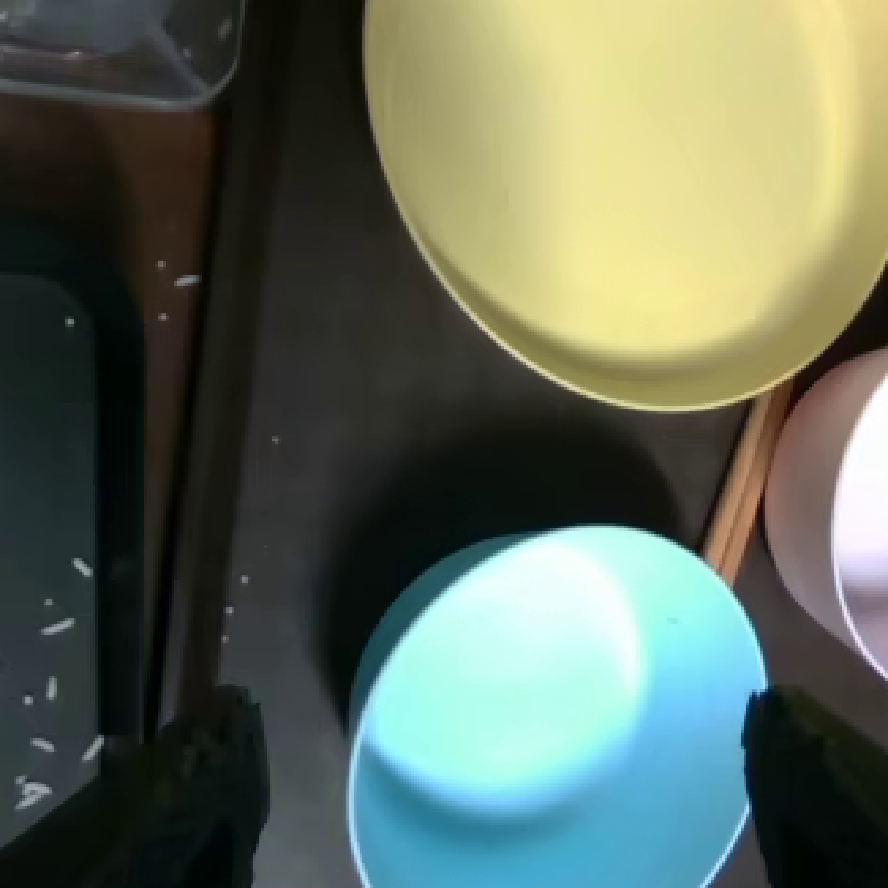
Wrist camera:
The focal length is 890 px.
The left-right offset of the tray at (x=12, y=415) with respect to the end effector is twelve centimetres left.
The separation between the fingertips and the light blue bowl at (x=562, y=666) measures eighteen centimetres.
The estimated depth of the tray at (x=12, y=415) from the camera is twenty-one centimetres.
